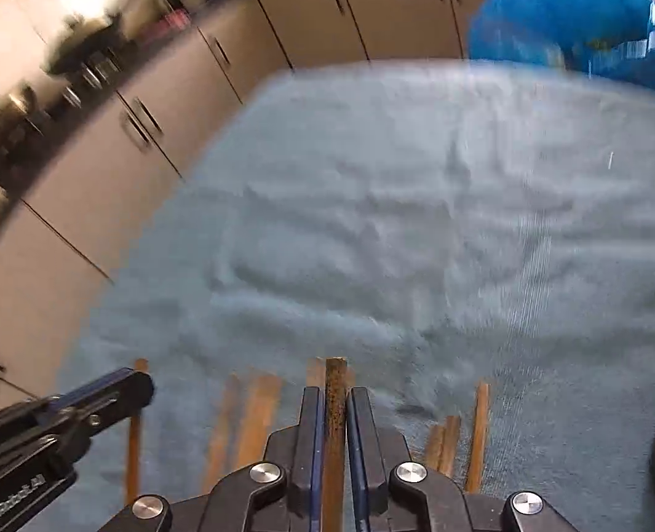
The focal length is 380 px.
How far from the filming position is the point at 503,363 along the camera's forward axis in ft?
0.579

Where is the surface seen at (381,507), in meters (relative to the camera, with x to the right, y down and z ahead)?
(0.011, 0.049, 0.065)

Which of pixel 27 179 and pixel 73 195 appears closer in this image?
pixel 27 179

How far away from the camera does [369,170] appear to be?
0.978 ft

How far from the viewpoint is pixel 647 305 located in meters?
0.160

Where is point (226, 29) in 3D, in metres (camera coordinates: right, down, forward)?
(-0.355, -0.853, 1.127)

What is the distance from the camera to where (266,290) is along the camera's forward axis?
258mm

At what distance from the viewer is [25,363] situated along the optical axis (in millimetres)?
699

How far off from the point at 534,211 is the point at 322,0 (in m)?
1.343

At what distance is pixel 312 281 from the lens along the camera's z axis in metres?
0.249

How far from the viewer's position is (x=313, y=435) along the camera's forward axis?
0.286 feet

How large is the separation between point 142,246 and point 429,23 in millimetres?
1238

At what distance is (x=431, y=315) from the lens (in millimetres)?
207

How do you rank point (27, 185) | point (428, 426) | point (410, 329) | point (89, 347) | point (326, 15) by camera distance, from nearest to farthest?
point (428, 426), point (410, 329), point (89, 347), point (27, 185), point (326, 15)

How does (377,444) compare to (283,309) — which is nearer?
(377,444)

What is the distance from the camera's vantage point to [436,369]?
0.614 feet

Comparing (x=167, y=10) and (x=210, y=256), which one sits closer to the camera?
(x=210, y=256)

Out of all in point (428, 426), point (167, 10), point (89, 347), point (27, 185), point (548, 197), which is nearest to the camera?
point (428, 426)

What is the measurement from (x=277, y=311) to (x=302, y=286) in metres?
0.024

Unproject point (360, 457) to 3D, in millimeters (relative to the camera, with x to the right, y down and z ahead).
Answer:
(8, 44, 79)

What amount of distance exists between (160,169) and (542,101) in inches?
40.26

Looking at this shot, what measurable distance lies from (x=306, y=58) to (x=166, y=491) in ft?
5.216

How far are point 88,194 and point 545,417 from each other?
1030mm
